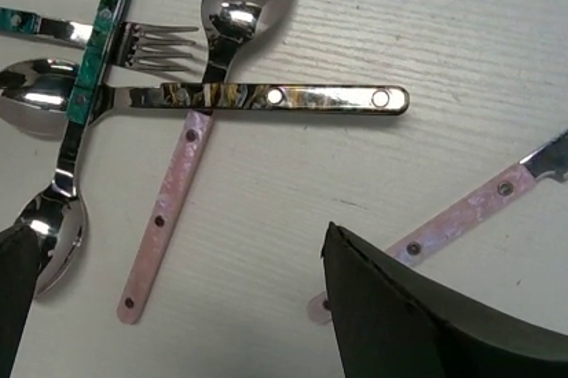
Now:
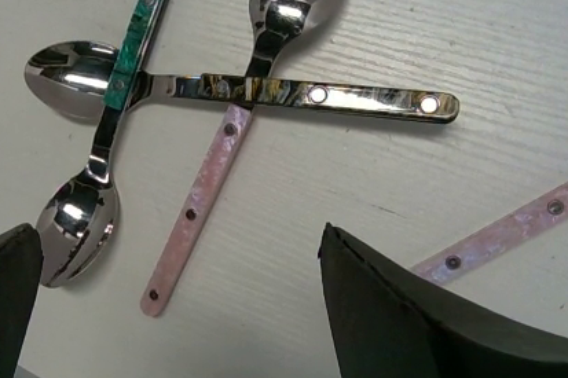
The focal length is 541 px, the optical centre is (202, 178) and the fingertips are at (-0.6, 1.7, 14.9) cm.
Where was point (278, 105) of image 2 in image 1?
[237, 108]
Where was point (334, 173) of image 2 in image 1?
[296, 171]
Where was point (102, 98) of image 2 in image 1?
[64, 114]
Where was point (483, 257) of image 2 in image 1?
[441, 241]
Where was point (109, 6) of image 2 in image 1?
[65, 22]
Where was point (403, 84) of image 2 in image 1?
[355, 80]
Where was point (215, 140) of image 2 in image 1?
[178, 147]
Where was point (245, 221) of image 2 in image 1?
[213, 224]
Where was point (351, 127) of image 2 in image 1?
[308, 124]
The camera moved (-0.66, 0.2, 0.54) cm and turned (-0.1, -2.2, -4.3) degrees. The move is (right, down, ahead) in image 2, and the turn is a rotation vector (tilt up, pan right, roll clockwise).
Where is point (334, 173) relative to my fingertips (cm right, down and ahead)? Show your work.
In image 1: (296, 171)
Lens distortion: small
Without the rotation = (296, 171) rotated by (0.1, 2.2, 4.3) degrees = (318, 178)
Shift in x = 318 - 334 = -16 px
Pixels from centre = 318 - 202 = 116 px
Depth = (focal length * move right - pixels from centre * move ahead) / shift = (541 * (-0.66) - 116 * 0.54) / (-16) = (-357.06 - 62.64) / (-16) = -419.7 / (-16) = 26.2 cm
Right of the camera = (x - centre x) * depth / focal length = (334 - 202) * 26.2 / 541 = 6.4 cm
Down from the camera = (y - centre y) * depth / focal length = (173 - 178) * 26.2 / 541 = -0.2 cm
From the fingertips = (right, down, depth) - fingertips = (6.4, -0.2, 26.2) - (-0.6, 1.7, 14.9) = (7.0, -1.9, 11.3) cm
Would closing now pinch that exact spot? no
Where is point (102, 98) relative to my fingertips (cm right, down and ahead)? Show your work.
In image 1: (64, 114)
Lens distortion: small
Without the rotation = (64, 114) rotated by (0.1, 2.2, 4.3) degrees = (91, 104)
Shift in x = 91 - 102 = -11 px
Pixels from centre = 91 - 202 = -111 px
Depth = (focal length * move right - pixels from centre * move ahead) / shift = (541 * (-0.66) - (-111) * 0.54) / (-11) = (-357.06 - (-59.94)) / (-11) = -297.12 / (-11) = 27.0 cm
Right of the camera = (x - centre x) * depth / focal length = (102 - 202) * 27.0 / 541 = -5.0 cm
Down from the camera = (y - centre y) * depth / focal length = (98 - 178) * 27.0 / 541 = -4.0 cm
From the fingertips = (right, down, depth) - fingertips = (-5.0, -4.0, 27.0) - (-0.6, 1.7, 14.9) = (-4.4, -5.7, 12.1) cm
Would closing now pinch that exact spot? no
